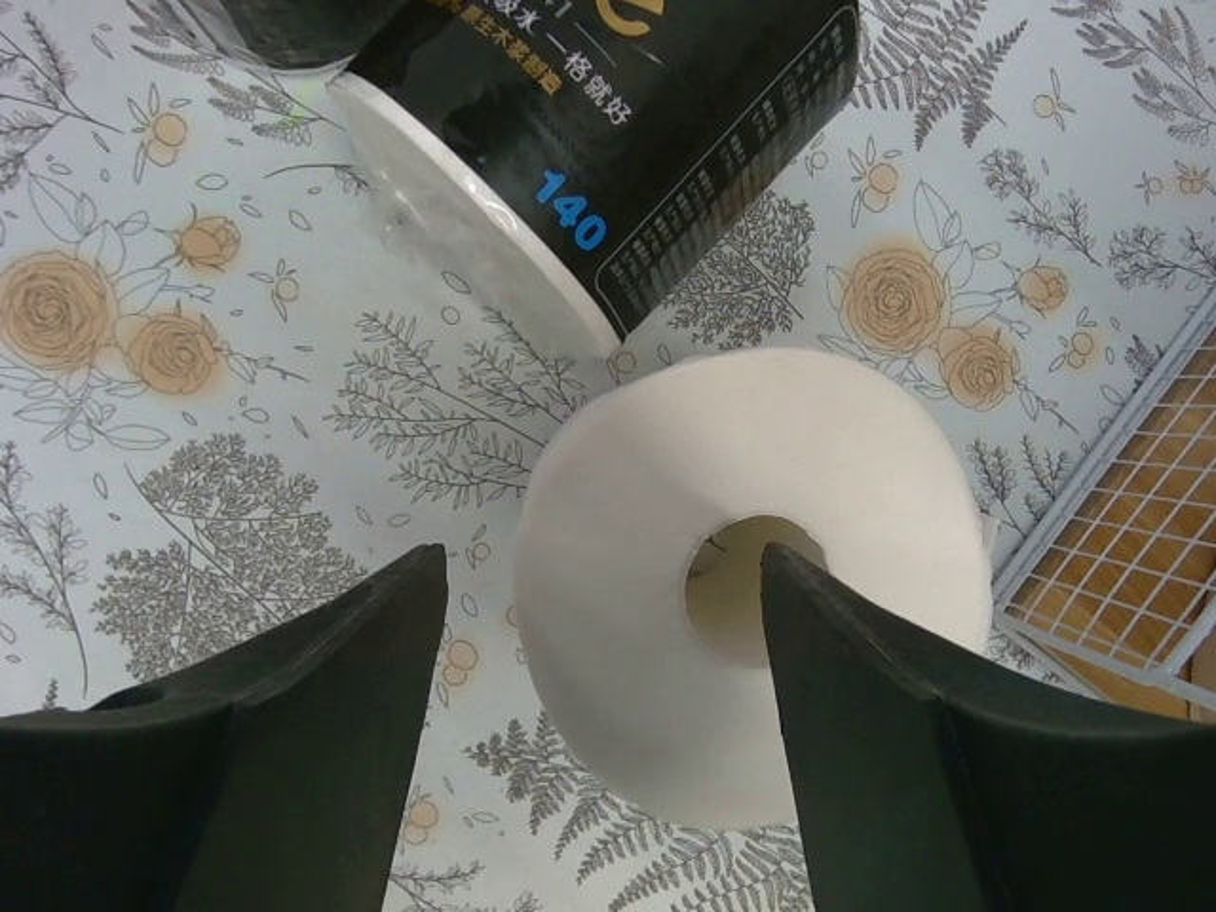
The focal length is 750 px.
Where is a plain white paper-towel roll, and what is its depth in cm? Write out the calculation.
Location: (719, 456)
Edge pixels: (559, 730), (919, 403)
Size in the image = sqrt((919 - 559)^2 + (730 - 403)^2) = 486 px
Real size: about 10.8 cm
Depth = focal length * real size / size in the image = 750 * 10.8 / 486 = 16.7 cm
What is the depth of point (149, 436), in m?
0.25
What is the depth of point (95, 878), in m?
0.05
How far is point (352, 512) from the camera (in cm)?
25.7
